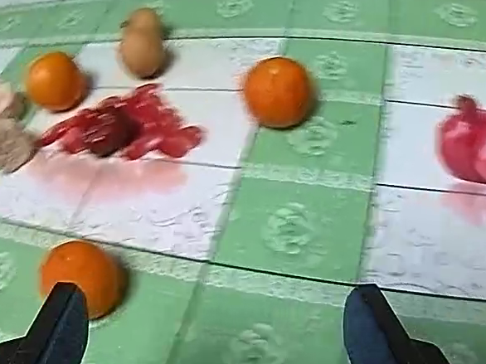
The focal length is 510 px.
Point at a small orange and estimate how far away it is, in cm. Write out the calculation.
Location: (75, 262)
Opposite edges: (43, 260), (122, 293)
Apparent size = √((122 - 43)² + (293 - 260)²) = 86 px
True size ≈ 3.2 cm
Depth = focal length × true size / apparent size = 510 × 3.2 / 86 = 19.0 cm
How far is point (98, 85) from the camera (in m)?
0.291
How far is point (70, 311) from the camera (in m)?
0.097
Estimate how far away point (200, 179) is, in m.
0.223
